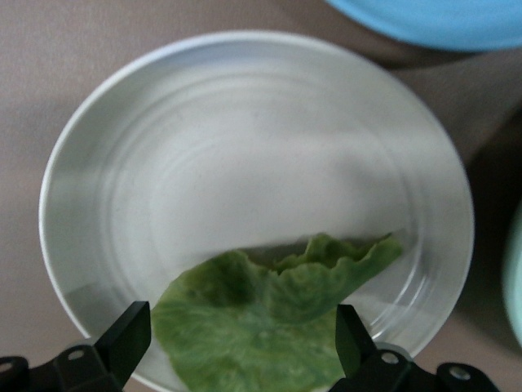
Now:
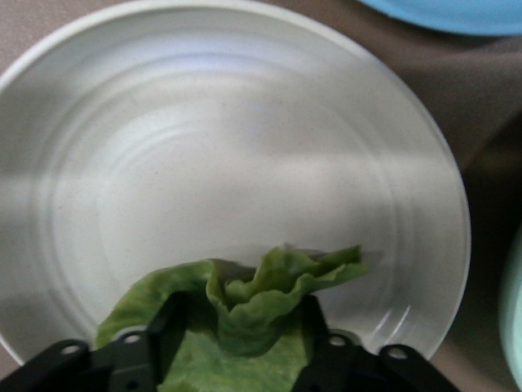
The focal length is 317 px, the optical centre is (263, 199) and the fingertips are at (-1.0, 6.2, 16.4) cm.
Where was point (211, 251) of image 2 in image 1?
[249, 241]
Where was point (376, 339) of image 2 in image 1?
[396, 309]
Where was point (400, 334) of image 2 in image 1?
[417, 304]
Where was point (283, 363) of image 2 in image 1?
[317, 337]
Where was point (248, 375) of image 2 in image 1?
[284, 348]
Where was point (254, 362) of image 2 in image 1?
[290, 336]
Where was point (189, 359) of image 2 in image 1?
[231, 337]
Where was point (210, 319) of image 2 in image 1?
[251, 300]
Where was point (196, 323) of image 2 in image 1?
[237, 306]
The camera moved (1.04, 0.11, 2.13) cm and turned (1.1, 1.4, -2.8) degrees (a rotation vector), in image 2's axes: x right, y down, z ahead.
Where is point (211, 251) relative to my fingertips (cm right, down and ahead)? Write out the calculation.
In image 1: (249, 241)
Lens distortion: small
Corrected for the turn = (249, 241) rotated by (-1.1, -1.4, 2.8) degrees = (239, 246)
Parallax in x = 239 - 211 = 28 px
Pixels from centre = 239 - 263 = -24 px
Depth = (focal length × move right - pixels from centre × move ahead) / parallax = (317 × 1.04 - (-24) × 2.13) / 28 = (329.68 - (-51.12)) / 28 = 380.8 / 28 = 13.6 cm
Right of the camera = (x - centre x) × depth / focal length = (211 - 263) × 13.6 / 317 = -2.2 cm
Down from the camera = (y - centre y) × depth / focal length = (251 - 199) × 13.6 / 317 = 2.2 cm
From the fingertips = (right, down, depth) - fingertips = (-2.2, 2.2, 13.6) - (-1.0, 6.2, 16.4) = (-1.2, -4.0, -2.8) cm
Is that point where the fingertips would close? no
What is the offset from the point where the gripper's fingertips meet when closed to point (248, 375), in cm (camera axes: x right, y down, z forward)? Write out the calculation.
In image 1: (284, 348)
Lens distortion: small
Corrected for the turn = (284, 348) rotated by (-1.1, -1.4, 2.8) degrees = (269, 356)
Parallax in x = 269 - 248 = 21 px
Pixels from centre = 269 - 263 = 6 px
Depth = (focal length × move right - pixels from centre × move ahead) / parallax = (317 × 1.04 - 6 × 2.13) / 21 = (329.68 - 12.78) / 21 = 316.9 / 21 = 15.1 cm
Right of the camera = (x - centre x) × depth / focal length = (248 - 263) × 15.1 / 317 = -0.7 cm
Down from the camera = (y - centre y) × depth / focal length = (375 - 199) × 15.1 / 317 = 8.4 cm
From the fingertips = (right, down, depth) - fingertips = (-0.7, 8.4, 15.1) - (-1.0, 6.2, 16.4) = (0.3, 2.2, -1.3) cm
Is that point where the fingertips would close? no
